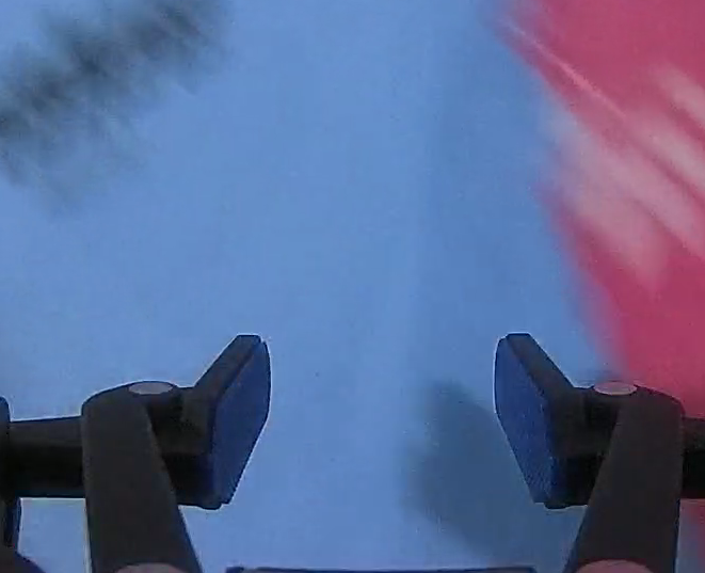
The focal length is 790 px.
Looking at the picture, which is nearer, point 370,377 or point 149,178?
point 370,377

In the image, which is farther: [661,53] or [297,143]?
[297,143]

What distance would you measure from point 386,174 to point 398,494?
0.330ft

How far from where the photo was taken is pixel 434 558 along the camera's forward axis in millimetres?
235

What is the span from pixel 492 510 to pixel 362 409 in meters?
0.052

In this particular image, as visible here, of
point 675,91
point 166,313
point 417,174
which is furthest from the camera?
point 166,313

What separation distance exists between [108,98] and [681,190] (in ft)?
0.746

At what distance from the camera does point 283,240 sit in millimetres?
267

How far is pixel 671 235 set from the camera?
0.208 metres

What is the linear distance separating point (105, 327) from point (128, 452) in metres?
0.234

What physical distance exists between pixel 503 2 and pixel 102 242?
0.180 meters

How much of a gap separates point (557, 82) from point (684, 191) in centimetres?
5.0

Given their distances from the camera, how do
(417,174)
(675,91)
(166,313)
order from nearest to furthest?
(675,91) < (417,174) < (166,313)

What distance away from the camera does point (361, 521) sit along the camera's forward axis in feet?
0.809

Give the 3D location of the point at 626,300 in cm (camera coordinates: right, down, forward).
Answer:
(7.6, 0.5, 21.3)

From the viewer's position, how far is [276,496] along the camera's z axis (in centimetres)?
26.2

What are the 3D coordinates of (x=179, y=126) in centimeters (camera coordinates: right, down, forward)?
(-6.6, -6.0, 29.3)

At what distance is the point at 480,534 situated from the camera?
8.98 inches

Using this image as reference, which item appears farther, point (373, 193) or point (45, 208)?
point (45, 208)

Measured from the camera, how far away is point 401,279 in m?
0.245

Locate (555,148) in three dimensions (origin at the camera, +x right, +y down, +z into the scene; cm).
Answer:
(5.9, -3.9, 22.4)

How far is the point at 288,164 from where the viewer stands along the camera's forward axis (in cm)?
26.7

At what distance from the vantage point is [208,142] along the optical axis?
28.6 centimetres
